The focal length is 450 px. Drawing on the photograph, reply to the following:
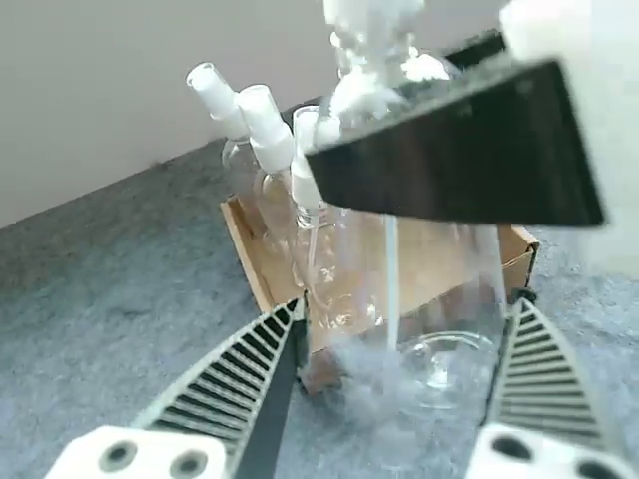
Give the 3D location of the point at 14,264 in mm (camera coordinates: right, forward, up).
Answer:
(-261, 389, -22)

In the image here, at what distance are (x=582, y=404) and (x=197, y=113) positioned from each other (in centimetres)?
43.5

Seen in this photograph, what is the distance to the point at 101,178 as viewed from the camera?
0.447m

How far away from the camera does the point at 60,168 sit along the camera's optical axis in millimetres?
443

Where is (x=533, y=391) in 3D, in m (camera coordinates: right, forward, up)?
(0.041, 0.086, -0.029)

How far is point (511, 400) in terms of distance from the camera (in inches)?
3.33

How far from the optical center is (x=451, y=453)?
0.715 ft

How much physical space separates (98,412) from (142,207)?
7.26 inches

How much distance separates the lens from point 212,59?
1.383 ft

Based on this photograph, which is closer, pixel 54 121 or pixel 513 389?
pixel 513 389

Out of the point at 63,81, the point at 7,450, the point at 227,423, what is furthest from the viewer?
the point at 63,81

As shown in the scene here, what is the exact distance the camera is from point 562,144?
47mm

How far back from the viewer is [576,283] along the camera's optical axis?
0.851ft

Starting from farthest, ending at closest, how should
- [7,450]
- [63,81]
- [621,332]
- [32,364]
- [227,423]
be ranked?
1. [63,81]
2. [32,364]
3. [7,450]
4. [621,332]
5. [227,423]

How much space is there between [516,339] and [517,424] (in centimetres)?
2.6

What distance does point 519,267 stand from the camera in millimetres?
240

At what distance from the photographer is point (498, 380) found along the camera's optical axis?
0.090 m

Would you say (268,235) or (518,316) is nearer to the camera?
(518,316)

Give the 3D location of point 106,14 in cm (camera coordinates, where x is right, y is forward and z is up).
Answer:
(-17.4, 37.1, 18.4)

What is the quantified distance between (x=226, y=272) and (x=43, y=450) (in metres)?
0.152

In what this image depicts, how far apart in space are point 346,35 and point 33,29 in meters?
0.375

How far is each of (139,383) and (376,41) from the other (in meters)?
0.262

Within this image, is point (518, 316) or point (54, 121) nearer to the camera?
point (518, 316)
